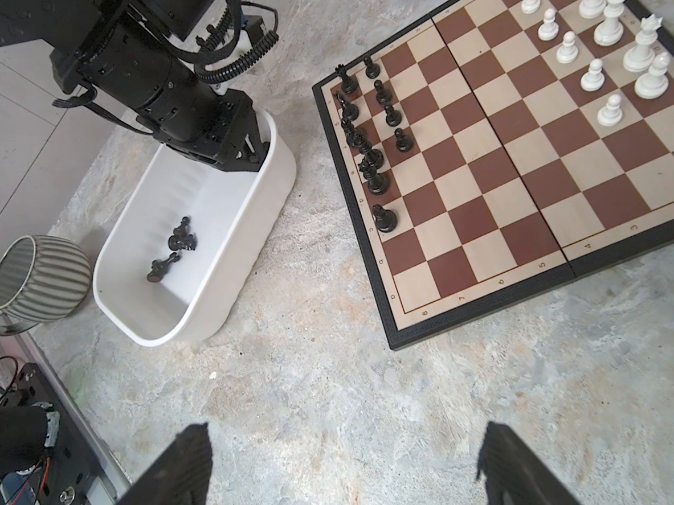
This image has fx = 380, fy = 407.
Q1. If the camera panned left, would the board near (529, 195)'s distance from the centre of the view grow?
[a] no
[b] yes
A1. b

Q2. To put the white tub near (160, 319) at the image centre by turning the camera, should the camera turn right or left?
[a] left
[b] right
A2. a

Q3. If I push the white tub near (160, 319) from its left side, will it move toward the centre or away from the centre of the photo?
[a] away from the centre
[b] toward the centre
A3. b

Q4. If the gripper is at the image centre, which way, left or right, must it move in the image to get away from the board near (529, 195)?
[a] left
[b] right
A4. a

